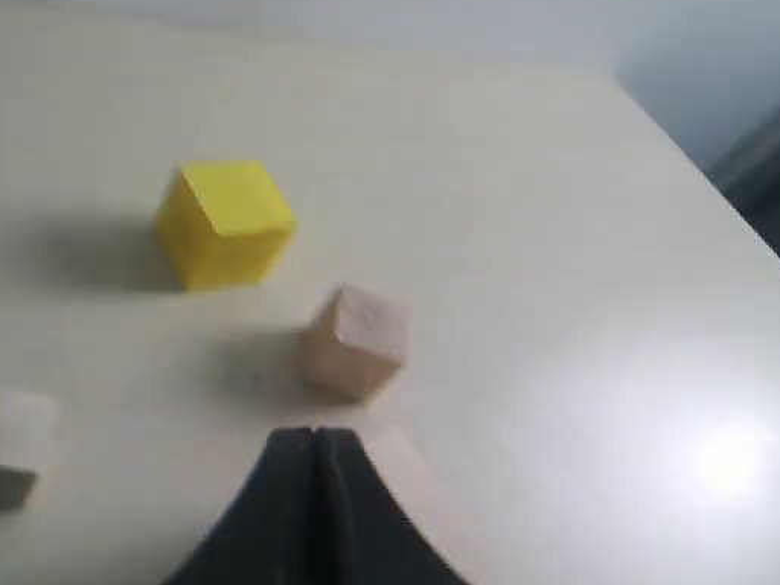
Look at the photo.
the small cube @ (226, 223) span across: 9.0 cm.
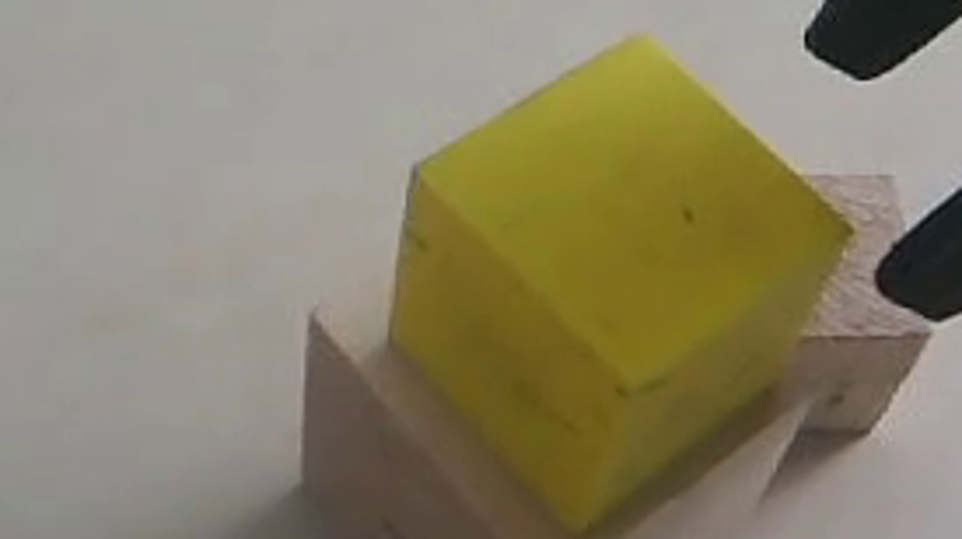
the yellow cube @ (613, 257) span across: 8.1 cm.
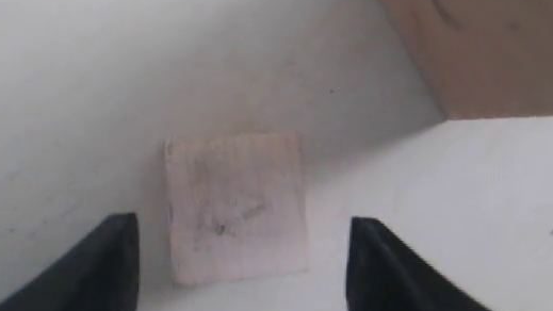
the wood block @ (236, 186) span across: 3.7 cm.
